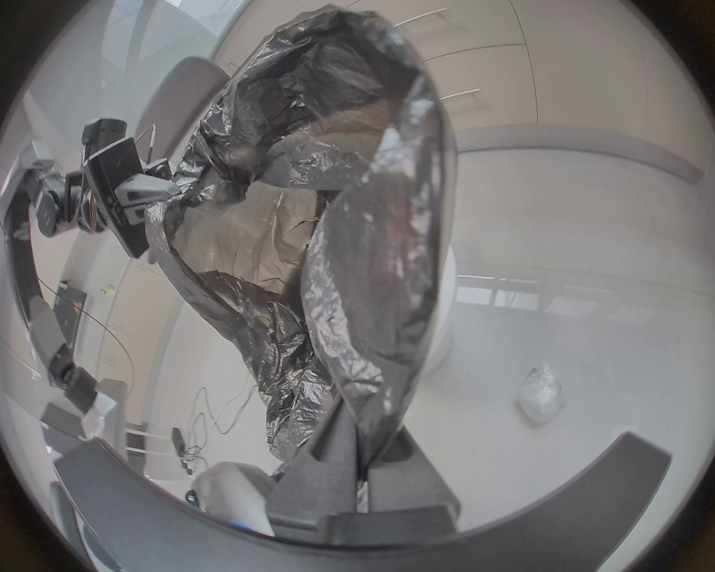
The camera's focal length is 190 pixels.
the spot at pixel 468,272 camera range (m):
0.380
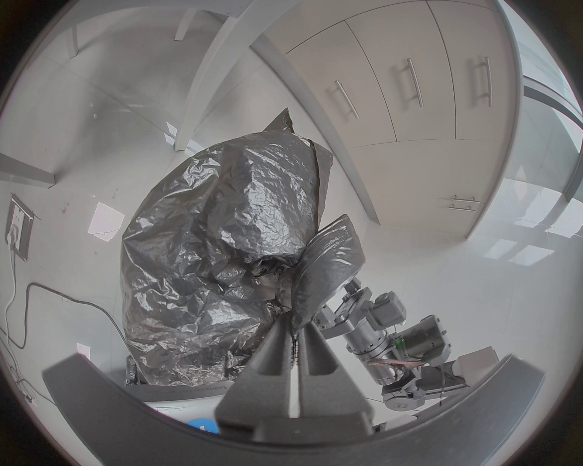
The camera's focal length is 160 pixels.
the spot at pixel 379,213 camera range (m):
1.020
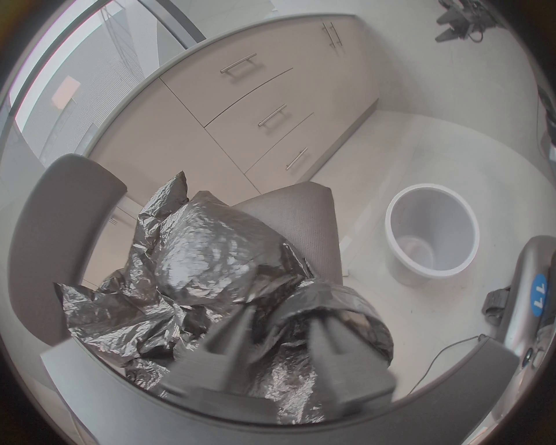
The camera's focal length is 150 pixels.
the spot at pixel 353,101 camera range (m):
0.706
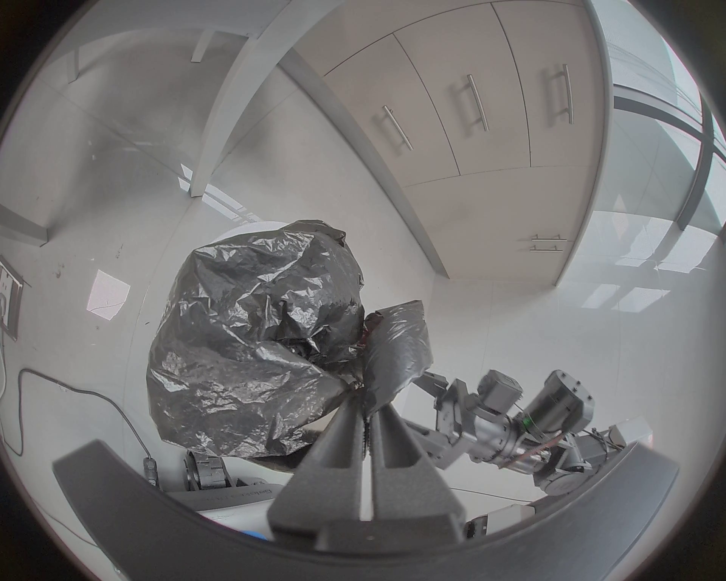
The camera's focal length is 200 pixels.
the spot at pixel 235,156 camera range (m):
0.340
